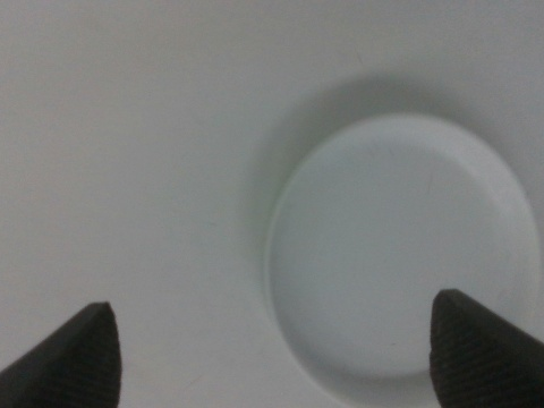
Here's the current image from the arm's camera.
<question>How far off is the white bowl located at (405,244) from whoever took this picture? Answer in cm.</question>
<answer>34.3 cm.</answer>
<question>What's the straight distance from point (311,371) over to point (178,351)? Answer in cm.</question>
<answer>8.4 cm.</answer>
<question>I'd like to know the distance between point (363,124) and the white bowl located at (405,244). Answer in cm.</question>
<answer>8.5 cm.</answer>
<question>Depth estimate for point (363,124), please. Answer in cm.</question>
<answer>34.3 cm.</answer>
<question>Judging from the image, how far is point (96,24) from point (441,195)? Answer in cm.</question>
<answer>24.7 cm.</answer>
